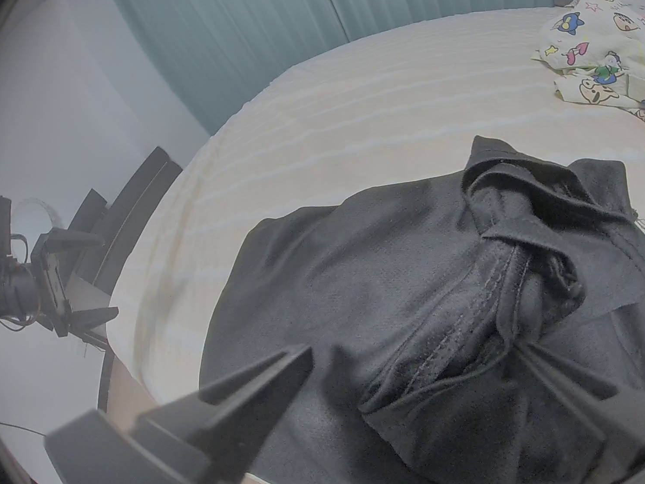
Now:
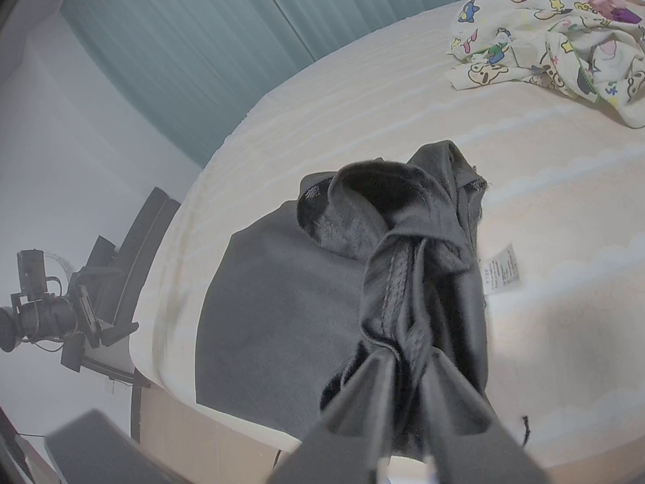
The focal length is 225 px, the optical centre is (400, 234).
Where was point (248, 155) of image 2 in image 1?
[278, 123]
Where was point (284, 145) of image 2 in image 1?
[333, 116]
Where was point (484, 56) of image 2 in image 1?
[589, 74]
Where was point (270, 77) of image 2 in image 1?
[299, 51]
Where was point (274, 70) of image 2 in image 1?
[304, 44]
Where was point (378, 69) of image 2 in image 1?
[447, 57]
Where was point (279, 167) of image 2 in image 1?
[330, 141]
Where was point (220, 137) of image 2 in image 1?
[234, 105]
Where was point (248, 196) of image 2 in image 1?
[284, 169]
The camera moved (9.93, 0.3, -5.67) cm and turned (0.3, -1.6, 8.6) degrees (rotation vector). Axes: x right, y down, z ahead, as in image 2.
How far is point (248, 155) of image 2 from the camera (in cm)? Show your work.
In image 1: (278, 123)
Lens distortion: too large to triangulate
Depth ≈ 47.5 cm
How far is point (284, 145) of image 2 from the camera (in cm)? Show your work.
In image 1: (333, 116)
Lens distortion: too large to triangulate
Depth ≈ 38.9 cm
